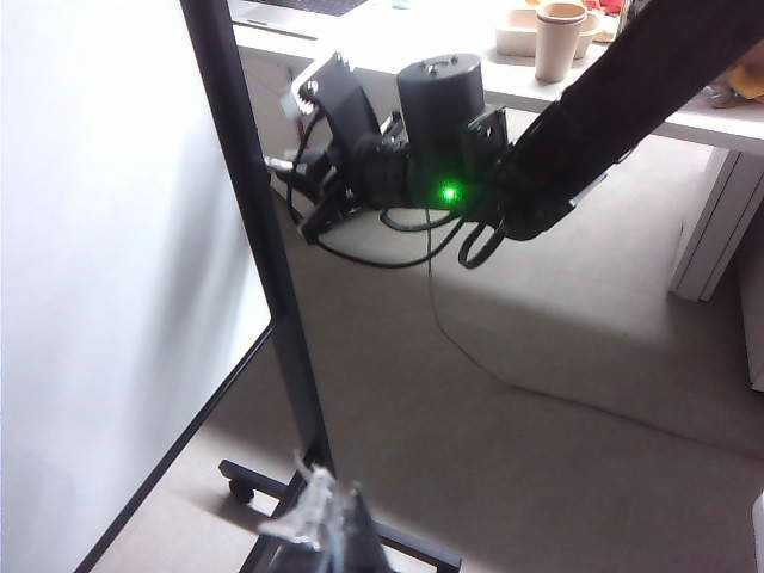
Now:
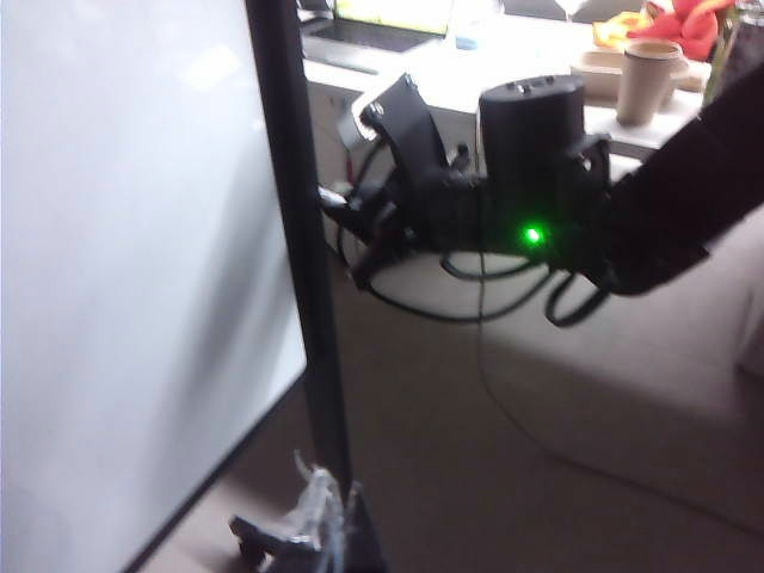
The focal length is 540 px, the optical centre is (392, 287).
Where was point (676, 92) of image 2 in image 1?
[590, 47]
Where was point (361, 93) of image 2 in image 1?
[302, 60]
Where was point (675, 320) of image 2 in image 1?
[613, 255]
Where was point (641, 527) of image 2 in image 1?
[580, 437]
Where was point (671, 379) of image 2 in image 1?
[608, 308]
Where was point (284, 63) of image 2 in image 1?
[222, 60]
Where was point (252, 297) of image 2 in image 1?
[214, 257]
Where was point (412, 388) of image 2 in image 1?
[375, 334]
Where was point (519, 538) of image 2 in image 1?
[475, 456]
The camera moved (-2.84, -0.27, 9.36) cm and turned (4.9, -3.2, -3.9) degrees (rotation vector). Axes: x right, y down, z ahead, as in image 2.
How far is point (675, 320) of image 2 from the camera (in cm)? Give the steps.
Match in image 1: (613, 255)
Lens distortion: small
Without the rotation = (613, 255) rotated by (-4.9, 3.2, 3.9) degrees = (649, 317)
Parallax in x = 649 - 675 = -26 px
Pixels from centre = 649 - 392 = 257 px
Depth = (focal length · move right - pixels from centre · move ahead) / parallax = (540 · (-2.84) - 257 · 9.36) / (-26) = (-1533.6 - 2405.52) / (-26) = -3939.12 / (-26) = 151.5 cm
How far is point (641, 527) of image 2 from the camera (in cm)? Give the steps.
Match in image 1: (580, 437)
Lens distortion: small
Without the rotation = (580, 437) rotated by (-4.9, 3.2, 3.9) degrees = (608, 506)
Parallax in x = 608 - 641 = -33 px
Pixels from centre = 608 - 392 = 216 px
Depth = (focal length · move right - pixels from centre · move ahead) / parallax = (540 · (-2.84) - 216 · 9.36) / (-33) = (-1533.6 - 2021.76) / (-33) = -3555.36 / (-33) = 107.7 cm
